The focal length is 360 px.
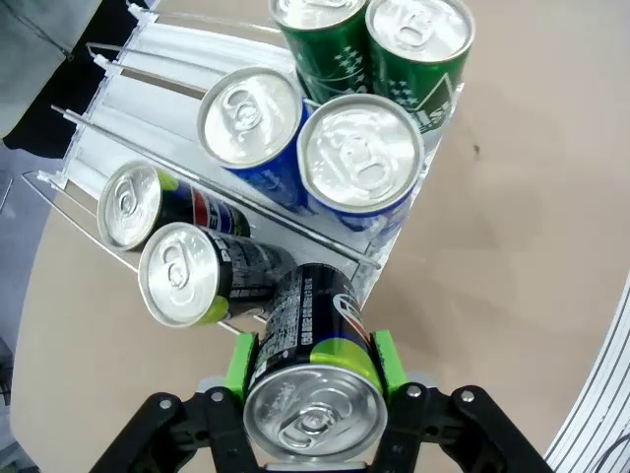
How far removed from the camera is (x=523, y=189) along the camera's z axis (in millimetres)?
258

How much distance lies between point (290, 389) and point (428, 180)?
0.217m

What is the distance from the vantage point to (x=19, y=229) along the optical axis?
1480mm

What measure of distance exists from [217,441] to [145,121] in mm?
334

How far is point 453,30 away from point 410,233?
163 mm

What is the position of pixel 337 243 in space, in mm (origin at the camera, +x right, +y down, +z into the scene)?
(16, 4, 277)

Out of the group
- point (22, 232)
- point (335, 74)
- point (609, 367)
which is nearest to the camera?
point (335, 74)

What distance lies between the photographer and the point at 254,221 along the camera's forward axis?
0.292m

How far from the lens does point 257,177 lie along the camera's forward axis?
0.162 metres

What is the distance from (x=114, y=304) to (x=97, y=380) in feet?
0.312

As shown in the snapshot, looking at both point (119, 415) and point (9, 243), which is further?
point (9, 243)

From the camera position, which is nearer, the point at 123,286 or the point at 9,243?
the point at 123,286

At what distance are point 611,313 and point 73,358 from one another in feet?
1.819

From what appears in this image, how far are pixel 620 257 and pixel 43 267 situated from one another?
0.619 m

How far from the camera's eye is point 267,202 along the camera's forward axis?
0.953 ft

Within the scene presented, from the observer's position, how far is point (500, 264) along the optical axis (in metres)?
0.257

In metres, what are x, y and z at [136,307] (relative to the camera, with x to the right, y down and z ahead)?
(-0.175, 0.067, 0.311)

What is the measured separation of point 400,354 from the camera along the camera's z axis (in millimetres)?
266

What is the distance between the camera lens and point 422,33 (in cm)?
14.1

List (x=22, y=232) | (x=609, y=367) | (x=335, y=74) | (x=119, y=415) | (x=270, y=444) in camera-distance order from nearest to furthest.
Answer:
1. (x=270, y=444)
2. (x=335, y=74)
3. (x=609, y=367)
4. (x=119, y=415)
5. (x=22, y=232)

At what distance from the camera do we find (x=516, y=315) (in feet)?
0.824

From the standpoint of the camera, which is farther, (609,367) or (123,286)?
(123,286)

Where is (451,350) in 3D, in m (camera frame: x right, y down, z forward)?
(0.107, 0.088, 0.259)
